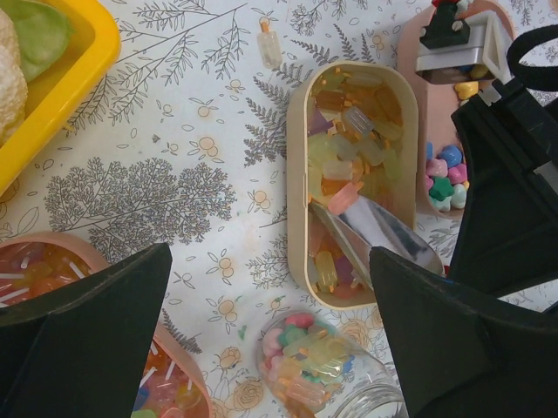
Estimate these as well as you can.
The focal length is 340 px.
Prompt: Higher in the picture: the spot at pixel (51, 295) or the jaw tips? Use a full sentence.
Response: The jaw tips are higher in the picture.

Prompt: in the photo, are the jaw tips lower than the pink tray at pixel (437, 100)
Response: Yes.

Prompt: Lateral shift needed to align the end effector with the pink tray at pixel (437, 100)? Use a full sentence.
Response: The sideways correction needed to align the end effector with the pink tray at pixel (437, 100) is 160 millimetres to the right.

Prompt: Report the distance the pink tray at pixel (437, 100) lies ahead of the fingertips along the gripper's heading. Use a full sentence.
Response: The along-axis distance from the fingertips to the pink tray at pixel (437, 100) works out to 212 millimetres.

